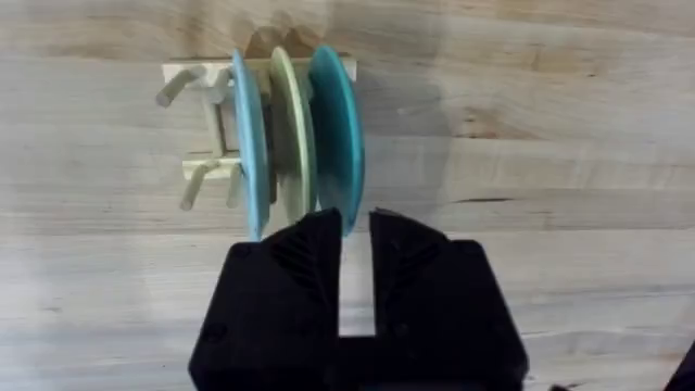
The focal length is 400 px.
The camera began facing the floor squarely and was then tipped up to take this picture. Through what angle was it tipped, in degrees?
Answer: 29°
